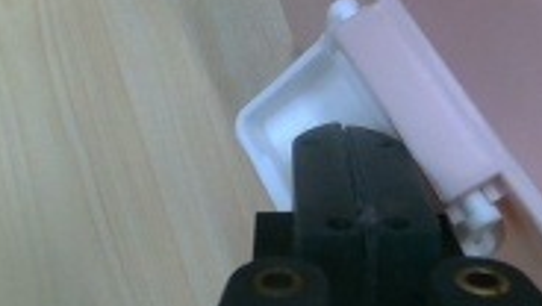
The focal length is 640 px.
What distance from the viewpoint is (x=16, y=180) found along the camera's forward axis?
0.802 ft

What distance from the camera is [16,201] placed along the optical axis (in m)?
0.241

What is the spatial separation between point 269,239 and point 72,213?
16.4 cm

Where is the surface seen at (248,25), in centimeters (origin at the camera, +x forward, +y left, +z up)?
(25.0, 0.8, 5.0)

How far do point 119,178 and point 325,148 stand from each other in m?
0.155

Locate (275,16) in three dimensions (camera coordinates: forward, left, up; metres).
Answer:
(0.249, -0.002, 0.054)

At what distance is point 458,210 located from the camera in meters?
0.079

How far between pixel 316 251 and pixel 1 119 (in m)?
0.211

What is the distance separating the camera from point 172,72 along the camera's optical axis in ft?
0.817

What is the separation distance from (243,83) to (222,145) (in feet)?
0.084

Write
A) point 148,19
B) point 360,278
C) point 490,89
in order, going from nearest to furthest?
point 360,278 < point 490,89 < point 148,19

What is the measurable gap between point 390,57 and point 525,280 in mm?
32

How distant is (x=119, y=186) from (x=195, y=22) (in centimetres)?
7.2

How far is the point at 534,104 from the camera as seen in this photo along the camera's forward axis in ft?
0.705

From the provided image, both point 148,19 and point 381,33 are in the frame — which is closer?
point 381,33

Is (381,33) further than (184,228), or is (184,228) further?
(184,228)

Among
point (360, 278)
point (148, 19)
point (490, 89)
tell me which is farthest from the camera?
point (148, 19)

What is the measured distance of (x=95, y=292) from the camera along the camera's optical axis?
22.4 cm

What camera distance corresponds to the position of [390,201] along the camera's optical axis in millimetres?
83

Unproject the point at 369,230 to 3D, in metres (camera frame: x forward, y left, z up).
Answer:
(0.078, -0.012, -0.009)

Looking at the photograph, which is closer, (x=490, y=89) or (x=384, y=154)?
(x=384, y=154)

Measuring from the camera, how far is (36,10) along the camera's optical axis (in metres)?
0.272

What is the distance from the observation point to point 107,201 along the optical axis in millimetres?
235
